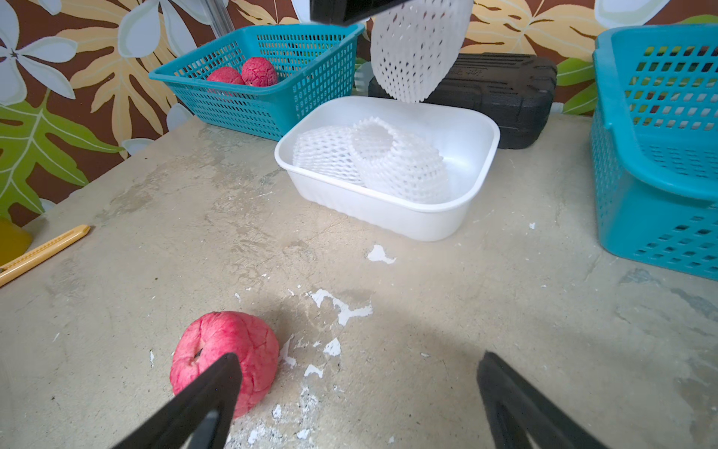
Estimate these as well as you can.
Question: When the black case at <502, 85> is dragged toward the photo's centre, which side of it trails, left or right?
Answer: Right

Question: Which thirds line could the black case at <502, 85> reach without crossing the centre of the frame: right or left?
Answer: Right

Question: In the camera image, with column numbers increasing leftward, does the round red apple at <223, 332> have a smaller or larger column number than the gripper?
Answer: Larger

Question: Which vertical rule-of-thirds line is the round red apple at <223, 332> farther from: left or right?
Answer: Right

